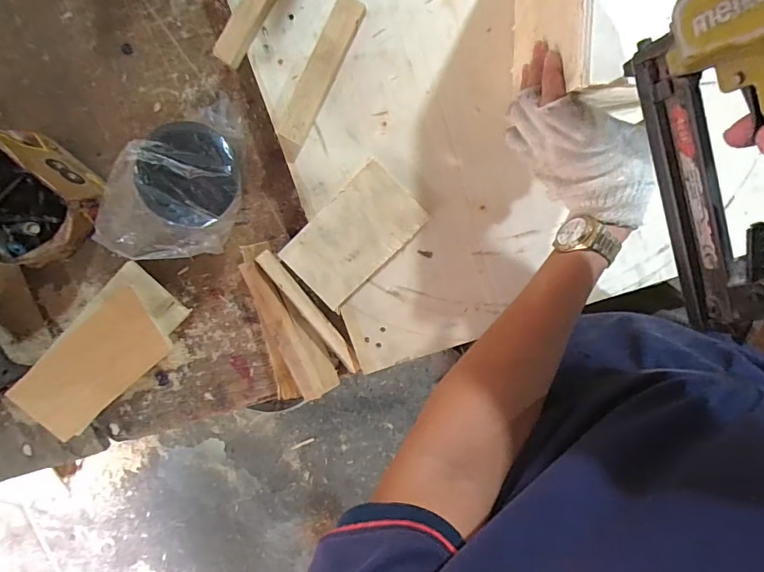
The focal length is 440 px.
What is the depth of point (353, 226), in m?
0.497
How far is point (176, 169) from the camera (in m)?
0.446
